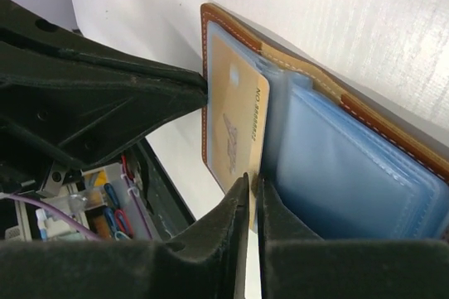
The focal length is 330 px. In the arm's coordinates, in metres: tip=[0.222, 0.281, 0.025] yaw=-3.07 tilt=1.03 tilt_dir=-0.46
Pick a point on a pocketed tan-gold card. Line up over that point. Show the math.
Pocketed tan-gold card: at (238, 102)
Where the gripper would land: (274, 177)
Error right in the image ≈ -0.011 m
Error up in the image ≈ 0.036 m
Image right, in the arm's axes = (cos(yaw), sin(yaw)) = (cos(-3.07), sin(-3.07)) = (-0.997, -0.072)
Image up, in the arm's axes = (-sin(yaw), cos(yaw)) = (0.072, -0.997)
Move = error right × image right + error up × image up = -0.011 × (-0.997, -0.072) + 0.036 × (0.072, -0.997) = (0.014, -0.035) m
Goal = tip + move = (0.222, 0.281) + (0.014, -0.035) = (0.236, 0.246) m
Distance to move = √(0.014² + (-0.035)²) = 0.038 m
Lined up to begin with (within 0.02 m)? 0.038 ≥ 0.02, so no
